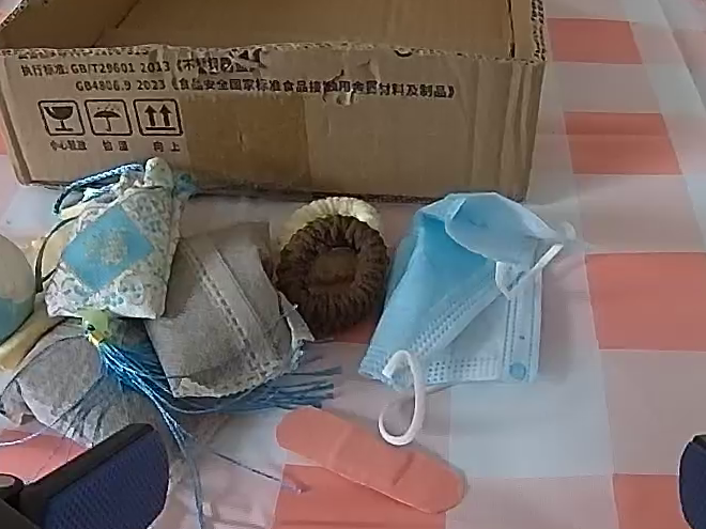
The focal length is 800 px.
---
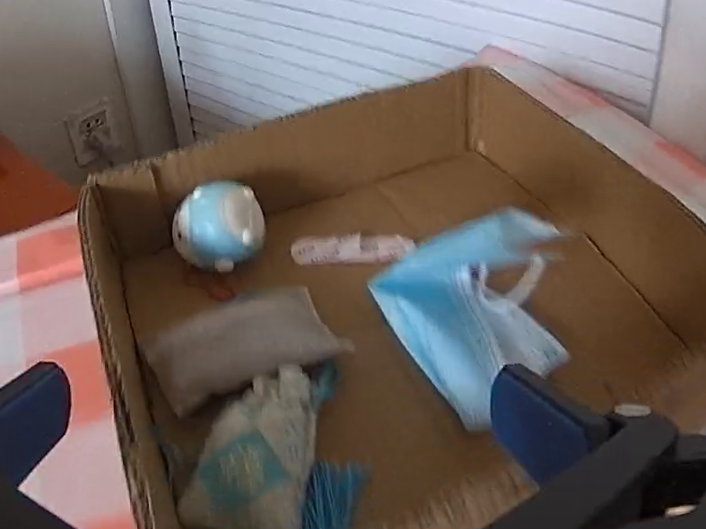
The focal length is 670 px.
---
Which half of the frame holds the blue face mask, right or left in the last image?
right
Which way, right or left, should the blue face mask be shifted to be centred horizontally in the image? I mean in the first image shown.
left
